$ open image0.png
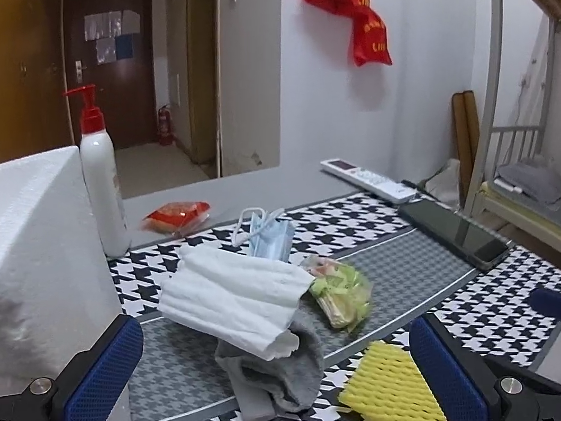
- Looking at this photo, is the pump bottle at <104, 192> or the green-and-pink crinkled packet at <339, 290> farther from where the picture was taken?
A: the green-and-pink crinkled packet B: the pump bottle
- B: the pump bottle
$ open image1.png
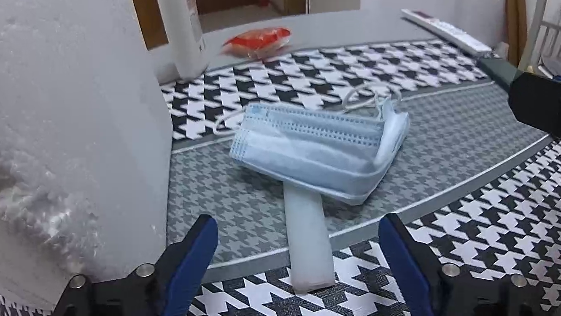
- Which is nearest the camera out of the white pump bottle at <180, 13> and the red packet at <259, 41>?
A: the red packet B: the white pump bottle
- B: the white pump bottle
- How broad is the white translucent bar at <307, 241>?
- 2.3 centimetres
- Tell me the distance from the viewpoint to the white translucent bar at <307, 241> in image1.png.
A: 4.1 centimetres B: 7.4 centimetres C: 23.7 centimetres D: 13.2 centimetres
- D: 13.2 centimetres
